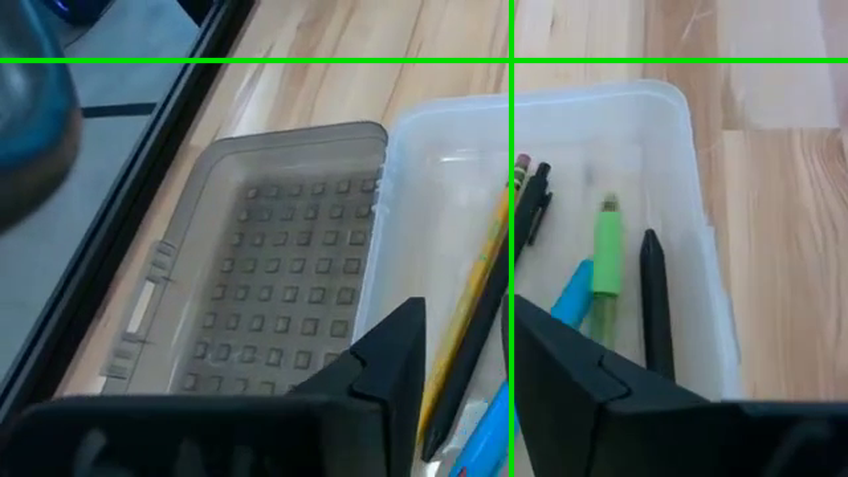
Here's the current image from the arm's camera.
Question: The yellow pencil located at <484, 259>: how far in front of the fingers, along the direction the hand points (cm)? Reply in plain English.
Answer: In the pointing direction, the distance still to close between the jaws and the yellow pencil located at <484, 259> is 8.8 centimeters.

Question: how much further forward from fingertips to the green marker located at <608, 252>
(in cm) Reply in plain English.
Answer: The gripper's remaining advance to be level with the green marker located at <608, 252> is 7.3 centimeters.

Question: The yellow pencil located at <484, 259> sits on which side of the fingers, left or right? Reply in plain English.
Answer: To reach the yellow pencil located at <484, 259>, the hand has to go right.

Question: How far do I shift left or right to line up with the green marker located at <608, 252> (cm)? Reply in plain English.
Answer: The side-to-side move that centers the gripper on the green marker located at <608, 252> is 6.6 centimeters right.

